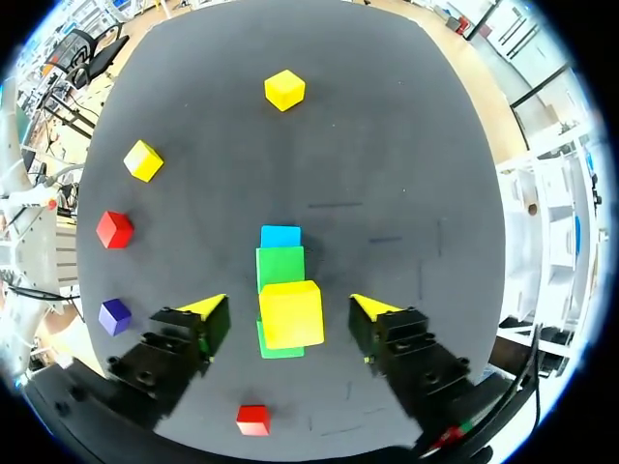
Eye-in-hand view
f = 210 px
For this image, is the camera closer to point (387, 205) or not, when compared with the yellow cube seen at (290, 312)? Reply YES or NO. NO
Let me check the distance from point (370, 88) to the yellow cube seen at (290, 312). No need to be exact. Say it as you would aloud. twenty-six centimetres
Let me know the depth of point (221, 113). No need to be exact. Say it as you would aloud. nineteen centimetres
Between point (291, 313) and point (200, 353), which is further from where the shot was taken? point (291, 313)
What's the depth to point (207, 172)? No need to be exact. Say it as you would aloud. nineteen centimetres
What is the distance between the camera and point (370, 88)? No need to be exact. Say it as you would aloud. twenty centimetres
